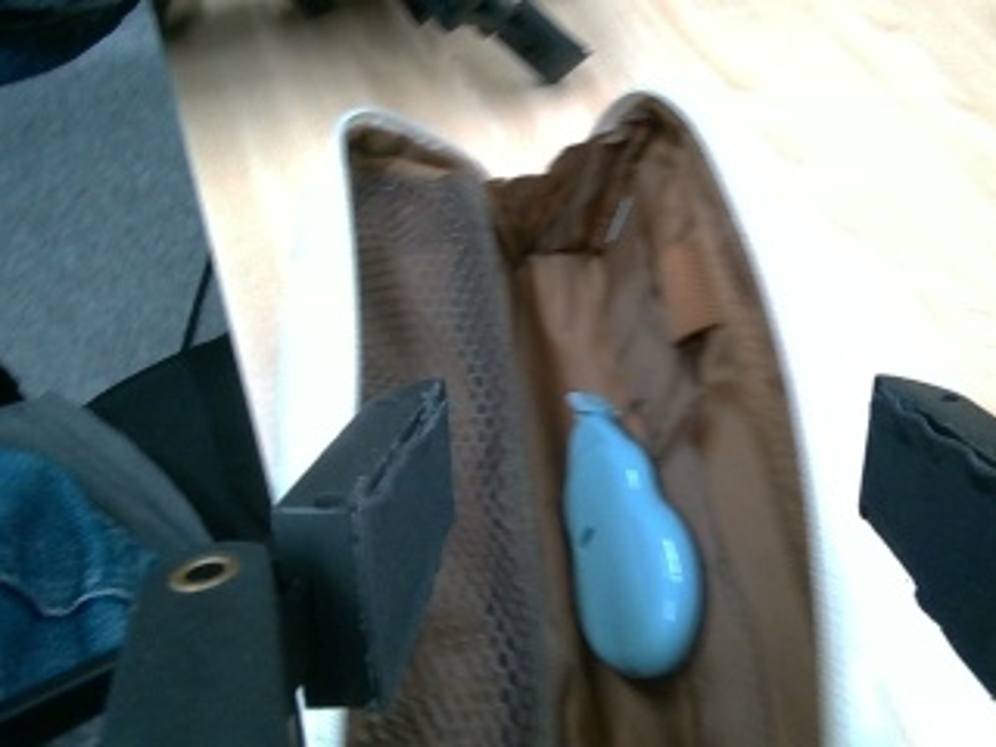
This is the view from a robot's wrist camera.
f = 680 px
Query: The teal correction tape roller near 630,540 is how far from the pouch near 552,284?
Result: 11.1 cm
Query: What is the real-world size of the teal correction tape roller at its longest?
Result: 8.5 cm
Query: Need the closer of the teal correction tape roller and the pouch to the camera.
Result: The teal correction tape roller
